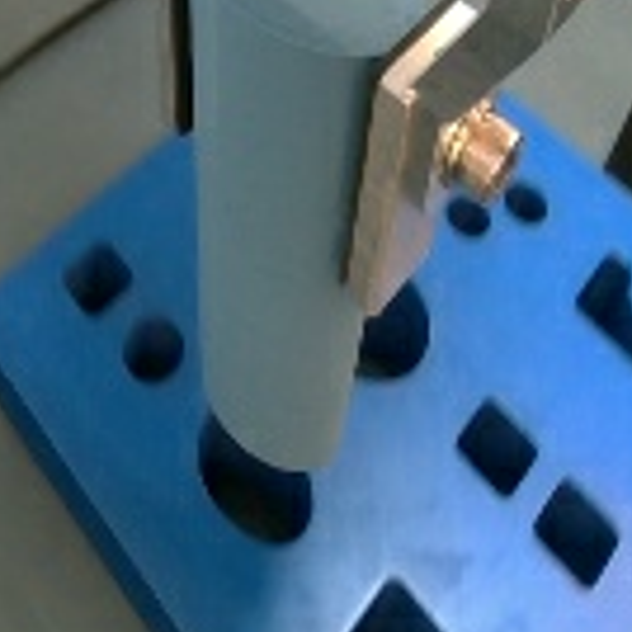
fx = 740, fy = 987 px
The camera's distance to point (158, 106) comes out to 385 millimeters.
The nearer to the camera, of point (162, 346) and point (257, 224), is point (257, 224).
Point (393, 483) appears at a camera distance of 253 millimeters.
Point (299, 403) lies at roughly 165 millimeters from the camera.
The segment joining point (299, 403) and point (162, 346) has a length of 127 millimeters.
